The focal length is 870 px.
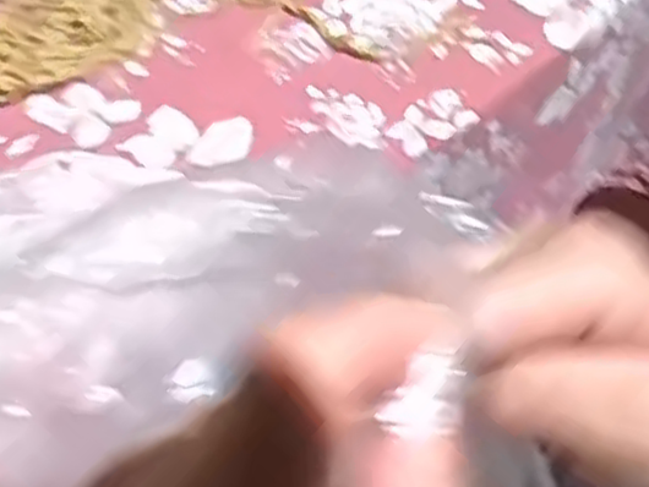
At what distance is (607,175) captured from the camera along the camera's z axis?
799 mm

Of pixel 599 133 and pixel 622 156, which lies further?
pixel 622 156

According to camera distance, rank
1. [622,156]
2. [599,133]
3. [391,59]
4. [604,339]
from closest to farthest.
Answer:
[604,339], [391,59], [599,133], [622,156]

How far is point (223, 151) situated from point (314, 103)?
62mm

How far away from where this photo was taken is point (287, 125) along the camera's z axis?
0.49m

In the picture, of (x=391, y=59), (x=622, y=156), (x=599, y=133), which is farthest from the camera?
(x=622, y=156)

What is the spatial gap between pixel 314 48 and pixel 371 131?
0.265 feet

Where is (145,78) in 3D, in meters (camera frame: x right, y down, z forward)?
(-0.105, -0.097, 0.529)

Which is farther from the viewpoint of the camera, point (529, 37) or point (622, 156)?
point (622, 156)

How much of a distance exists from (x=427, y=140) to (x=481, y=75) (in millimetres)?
64

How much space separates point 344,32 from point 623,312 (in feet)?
1.23

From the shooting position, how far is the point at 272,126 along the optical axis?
495 mm

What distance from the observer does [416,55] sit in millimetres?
529

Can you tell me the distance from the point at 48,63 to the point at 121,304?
0.34 metres

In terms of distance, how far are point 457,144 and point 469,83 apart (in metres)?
0.04

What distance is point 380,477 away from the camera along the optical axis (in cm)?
15.1

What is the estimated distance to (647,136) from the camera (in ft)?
2.50

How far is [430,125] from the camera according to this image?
0.49 metres

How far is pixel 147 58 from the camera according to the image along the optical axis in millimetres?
533

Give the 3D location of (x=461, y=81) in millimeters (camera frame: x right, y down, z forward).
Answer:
(81, -95, 513)

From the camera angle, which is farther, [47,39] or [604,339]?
[47,39]

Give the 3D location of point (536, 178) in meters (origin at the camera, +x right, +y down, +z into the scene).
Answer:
(0.151, -0.046, 0.608)

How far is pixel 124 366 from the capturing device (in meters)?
0.22
